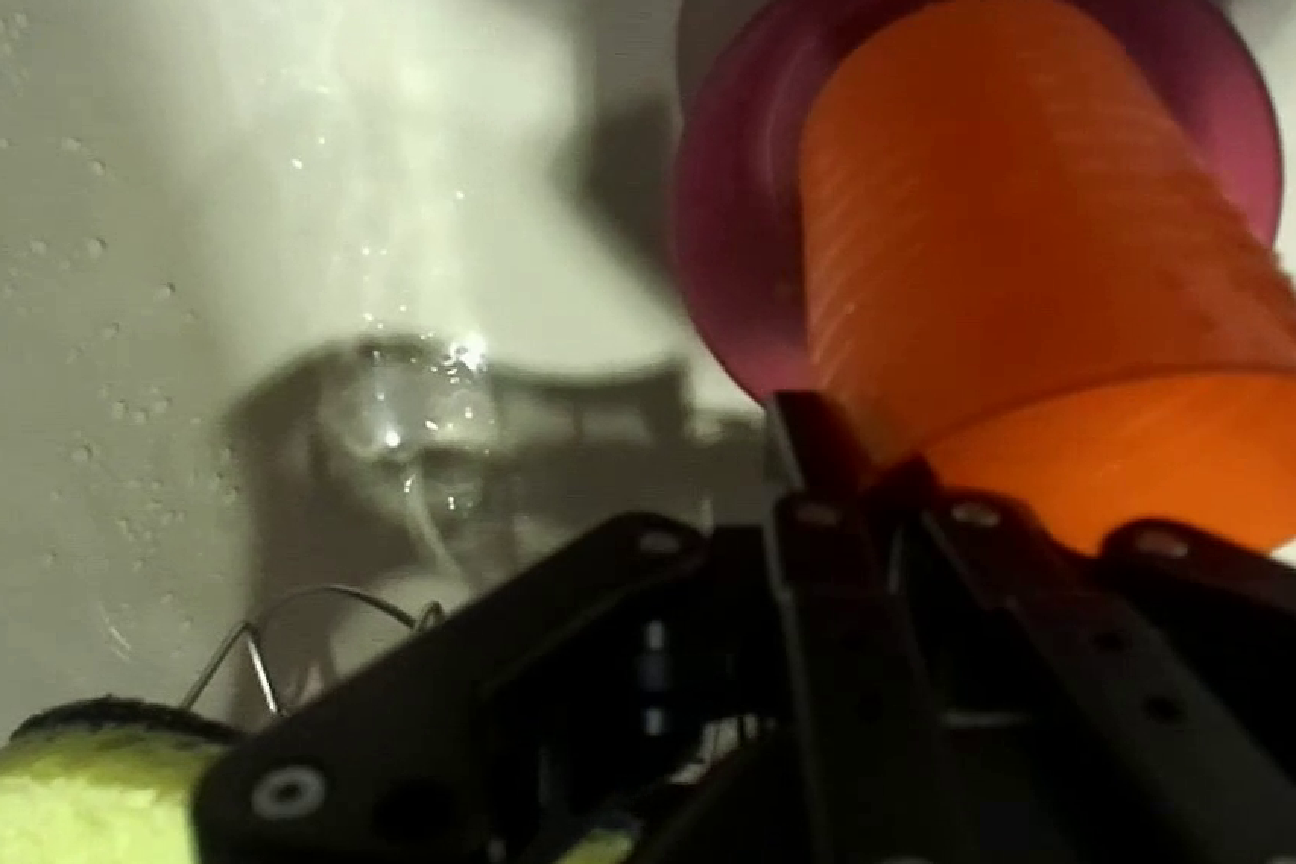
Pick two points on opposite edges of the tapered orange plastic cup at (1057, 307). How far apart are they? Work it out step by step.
Physical span ≈ 6.1 cm
Edge pixels: (866, 446), (1218, 191)
Span in pixels = √((1218 - 866)² + (446 - 191)²) = 435 px
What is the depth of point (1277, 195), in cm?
21.2
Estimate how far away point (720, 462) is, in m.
0.317
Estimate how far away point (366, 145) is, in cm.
29.0
